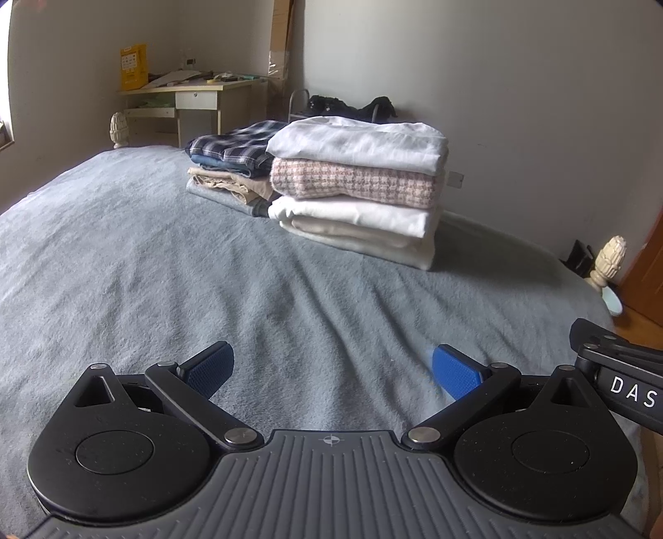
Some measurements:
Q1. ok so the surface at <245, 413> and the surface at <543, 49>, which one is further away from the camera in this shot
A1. The surface at <543, 49>.

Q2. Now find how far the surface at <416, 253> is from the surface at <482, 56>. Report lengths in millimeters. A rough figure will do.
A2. 1426 millimetres.

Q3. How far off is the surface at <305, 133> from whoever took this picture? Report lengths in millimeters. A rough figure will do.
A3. 483 millimetres.

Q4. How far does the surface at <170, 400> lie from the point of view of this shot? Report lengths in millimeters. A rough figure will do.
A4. 70 millimetres.

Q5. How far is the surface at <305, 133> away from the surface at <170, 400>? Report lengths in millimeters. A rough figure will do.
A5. 491 millimetres.

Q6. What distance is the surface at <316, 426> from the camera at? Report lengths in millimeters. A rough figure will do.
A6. 322 millimetres.

